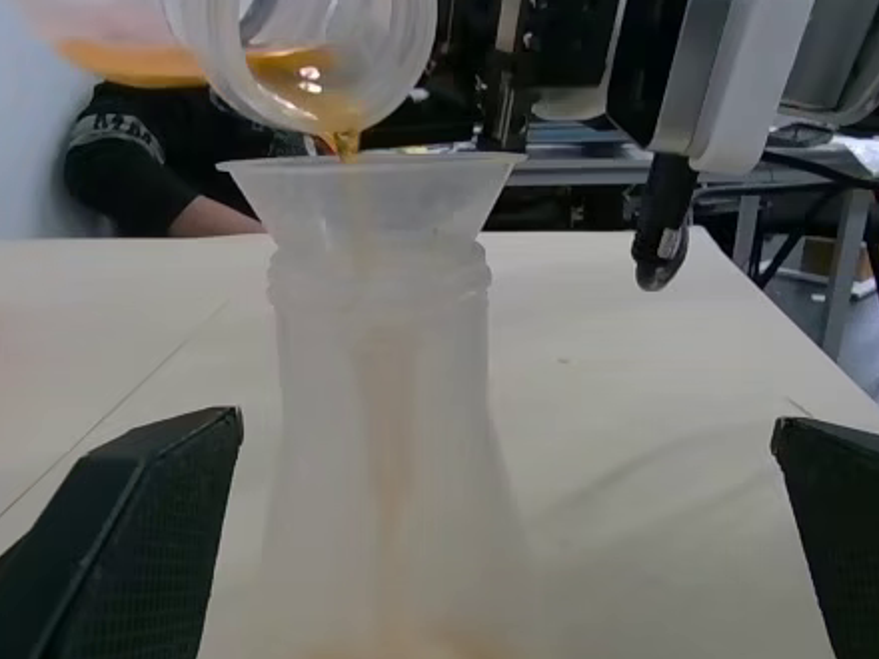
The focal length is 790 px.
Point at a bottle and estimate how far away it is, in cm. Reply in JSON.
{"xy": [300, 8], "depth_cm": 16.0}
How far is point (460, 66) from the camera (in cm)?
22.3
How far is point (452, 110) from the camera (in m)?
0.223
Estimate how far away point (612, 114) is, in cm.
19.6
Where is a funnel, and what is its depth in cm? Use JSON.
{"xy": [314, 202], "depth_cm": 13.6}
